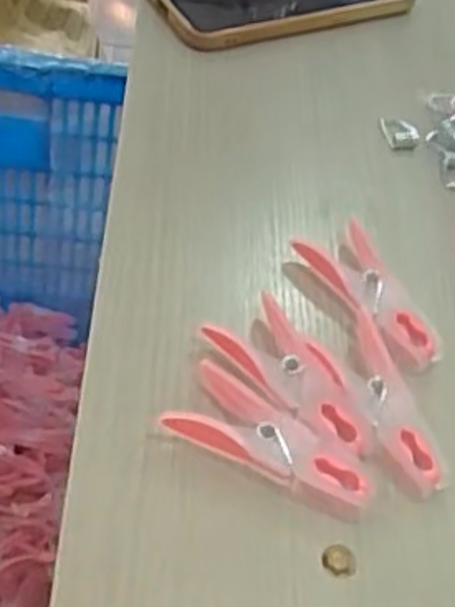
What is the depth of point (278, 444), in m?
0.34
